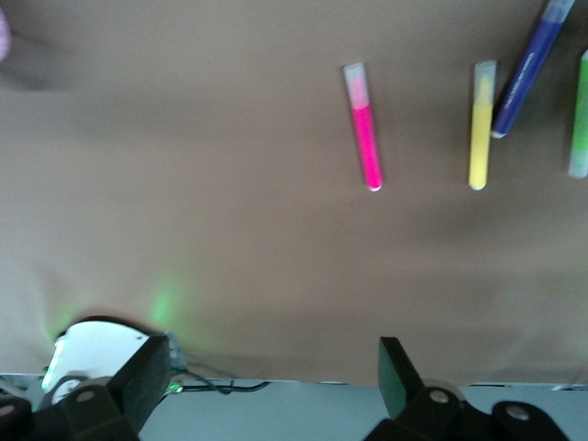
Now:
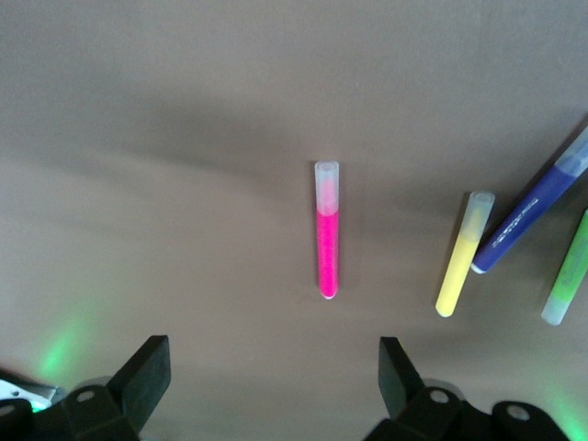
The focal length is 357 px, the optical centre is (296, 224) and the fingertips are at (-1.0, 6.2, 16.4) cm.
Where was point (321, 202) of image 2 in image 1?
[354, 100]
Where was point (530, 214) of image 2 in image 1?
[530, 69]
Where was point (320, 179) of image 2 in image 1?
[350, 80]
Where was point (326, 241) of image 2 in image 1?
[364, 134]
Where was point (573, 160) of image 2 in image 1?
[556, 9]
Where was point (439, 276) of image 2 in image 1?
[466, 148]
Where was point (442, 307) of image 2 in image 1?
[475, 180]
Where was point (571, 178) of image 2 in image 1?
[558, 25]
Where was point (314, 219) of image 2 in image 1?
[351, 116]
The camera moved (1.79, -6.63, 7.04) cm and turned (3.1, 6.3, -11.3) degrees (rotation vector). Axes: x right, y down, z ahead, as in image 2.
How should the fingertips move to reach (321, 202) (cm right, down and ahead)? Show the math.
Match in image 1: (354, 100)
Lens distortion: small
Without the rotation = (354, 100) rotated by (-3.1, -6.3, 11.3) degrees = (334, 132)
Disparity in y = 132 − 202 = -70 px
Pixels from centre = 132 − 224 = -92 px
Depth = (focal length × move down − pixels from centre × move ahead) ÷ disparity = (357 × (-6.63) − (-92) × 7.04) ÷ (-70) = (-2366.91 − (-647.68)) ÷ (-70) = -1719.23 ÷ (-70) = 24.6 cm
Right of the camera = (x − centre x) × depth ÷ focal length = (321 − 296) × 24.6 ÷ 357 = 1.7 cm
Down from the camera = (y − centre y) × depth ÷ focal length = (202 − 224) × 24.6 ÷ 357 = -1.5 cm
From the fingertips = (right, down, depth) − fingertips = (1.7, -1.5, 24.6) − (-1.0, 6.2, 16.4) = (2.7, -7.7, 8.2) cm
Would closing now pinch that exact spot? no
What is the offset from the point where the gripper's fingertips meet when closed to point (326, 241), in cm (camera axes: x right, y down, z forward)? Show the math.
Match in image 1: (364, 134)
Lens distortion: small
Without the rotation = (364, 134) rotated by (-3.1, -6.3, 11.3) degrees = (338, 166)
Disparity in y = 166 − 241 = -75 px
Pixels from centre = 166 − 224 = -58 px
Depth = (focal length × move down − pixels from centre × move ahead) ÷ disparity = (357 × (-6.63) − (-58) × 7.04) ÷ (-75) = (-2366.91 − (-408.32)) ÷ (-75) = -1958.59 ÷ (-75) = 26.1 cm
Right of the camera = (x − centre x) × depth ÷ focal length = (326 − 296) × 26.1 ÷ 357 = 2.2 cm
Down from the camera = (y − centre y) × depth ÷ focal length = (241 − 224) × 26.1 ÷ 357 = 1.2 cm
From the fingertips = (right, down, depth) − fingertips = (2.2, 1.2, 26.1) − (-1.0, 6.2, 16.4) = (3.2, -5.0, 9.7) cm
Would closing now pinch that exact spot? no
